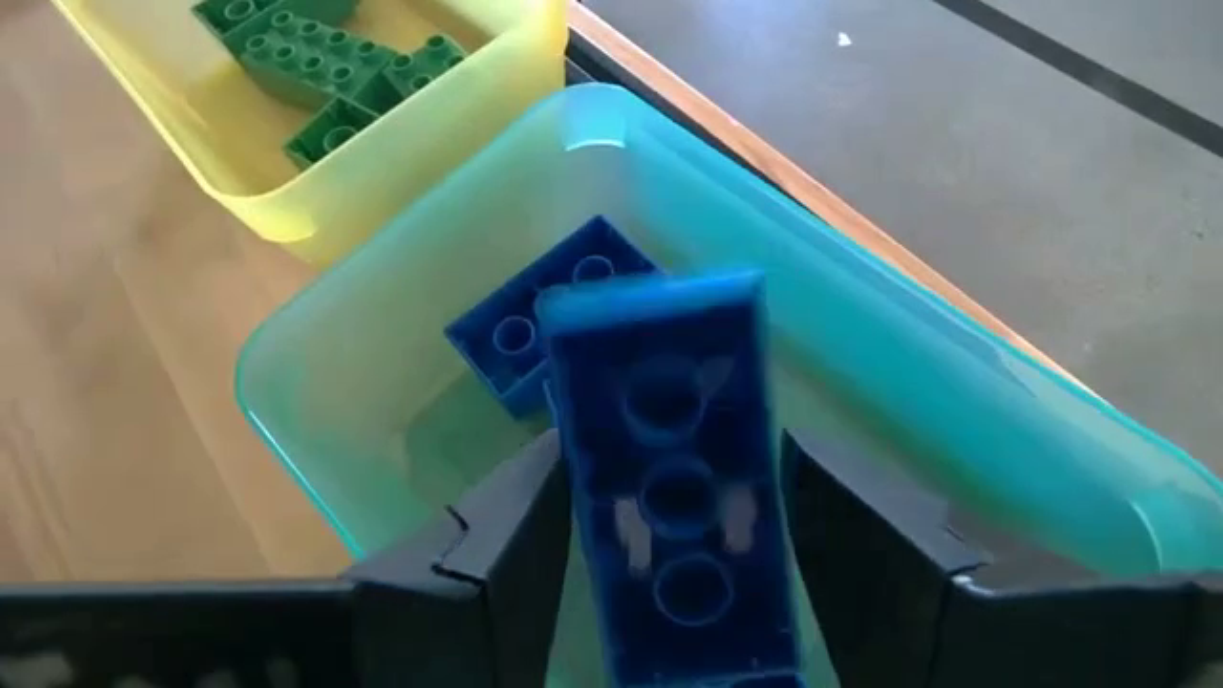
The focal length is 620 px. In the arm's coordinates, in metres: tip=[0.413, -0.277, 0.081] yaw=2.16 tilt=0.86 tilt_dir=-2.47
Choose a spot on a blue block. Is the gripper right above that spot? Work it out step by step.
Blue block: pixel (669, 478)
Spot straight below the gripper: (683, 450)
Gap right in the picture ≈ -0.002 m
Gap up in the picture ≈ -0.010 m
Picture right, in the arm's axes = (cos(yaw), sin(yaw)) = (cos(2.16), sin(2.16)) = (-0.556, 0.831)
Picture up, in the arm's axes = (-sin(yaw), cos(yaw)) = (-0.831, -0.556)
Move = gap right · picture right + gap up · picture up = -0.002 · (-0.556, 0.831) + (-0.010) · (-0.831, -0.556) = (0.009, 0.004) m
New position = tip + move = (0.413, -0.277) + (0.009, 0.004) = (0.422, -0.273) m
Length of the move = √(0.009² + 0.004²) = 0.010 m
Lined up (within 0.02 m)? 0.010 < 0.02, so yes
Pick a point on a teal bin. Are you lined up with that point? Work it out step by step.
Teal bin: pixel (918, 411)
Spot straight below the gripper: (683, 450)
Gap right in the picture ≈ 0.066 m
Gap up in the picture ≈ 0.030 m
Picture right, in the arm's axes = (cos(yaw), sin(yaw)) = (cos(2.16), sin(2.16)) = (-0.556, 0.831)
Picture up, in the arm's axes = (-sin(yaw), cos(yaw)) = (-0.831, -0.556)
Move = gap right · picture right + gap up · picture up = 0.066 · (-0.556, 0.831) + 0.030 · (-0.831, -0.556) = (-0.062, 0.038) m
New position = tip + move = (0.413, -0.277) + (-0.062, 0.038) = (0.351, -0.239) m
Length of the move = √((-0.062)² + 0.038²) = 0.073 m
Lined up (within 0.02 m)? 0.073 ≥ 0.02, so no
